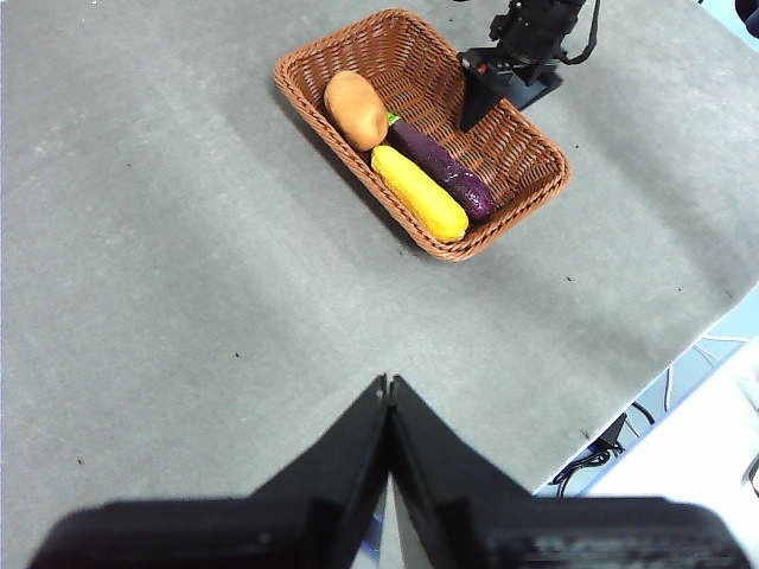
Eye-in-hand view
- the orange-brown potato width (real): 5.6 cm
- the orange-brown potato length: 9.2 cm
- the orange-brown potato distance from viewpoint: 56.6 cm
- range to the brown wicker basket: 51.9 cm
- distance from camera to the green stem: 59.3 cm
